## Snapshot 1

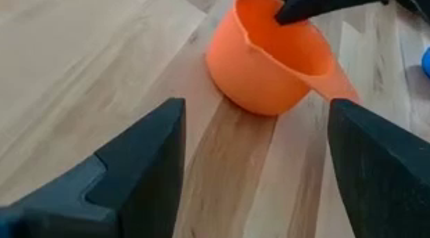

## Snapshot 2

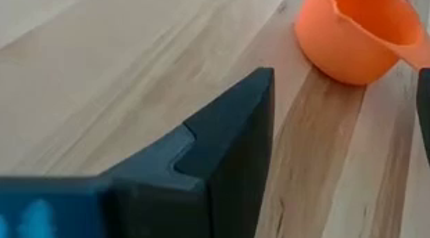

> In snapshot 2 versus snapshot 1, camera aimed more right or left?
left
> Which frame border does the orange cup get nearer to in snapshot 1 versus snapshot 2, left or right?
left
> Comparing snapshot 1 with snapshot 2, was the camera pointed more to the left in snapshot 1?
no
